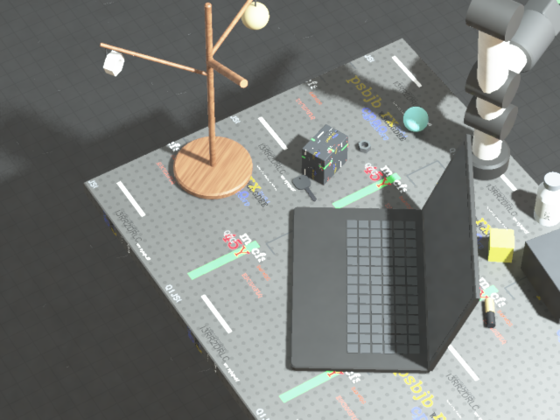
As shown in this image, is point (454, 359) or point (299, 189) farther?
point (299, 189)

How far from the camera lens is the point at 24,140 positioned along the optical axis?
4338mm

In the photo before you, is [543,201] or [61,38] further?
[61,38]

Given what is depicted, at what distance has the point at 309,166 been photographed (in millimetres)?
3142

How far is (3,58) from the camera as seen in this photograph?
4.502 m

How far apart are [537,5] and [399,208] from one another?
0.402m

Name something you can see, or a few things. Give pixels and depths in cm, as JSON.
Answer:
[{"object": "laptop", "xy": [385, 279], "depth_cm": 301.4}, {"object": "block", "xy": [500, 245], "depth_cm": 302.8}]

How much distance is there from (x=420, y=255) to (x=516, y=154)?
52.26 inches

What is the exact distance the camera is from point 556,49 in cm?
453.3

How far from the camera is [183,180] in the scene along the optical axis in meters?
3.140

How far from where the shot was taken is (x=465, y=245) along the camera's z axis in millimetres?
2855

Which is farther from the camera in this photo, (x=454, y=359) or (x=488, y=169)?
(x=488, y=169)

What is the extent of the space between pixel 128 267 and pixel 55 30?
74.9 centimetres

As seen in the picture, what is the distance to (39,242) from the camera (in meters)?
4.149

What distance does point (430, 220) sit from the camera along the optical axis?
3.050m

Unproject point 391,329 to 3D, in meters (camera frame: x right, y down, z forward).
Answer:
(0.174, 0.186, 2.952)

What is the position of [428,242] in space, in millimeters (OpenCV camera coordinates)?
(237, 52, 3035)

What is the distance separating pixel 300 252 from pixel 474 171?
0.335m
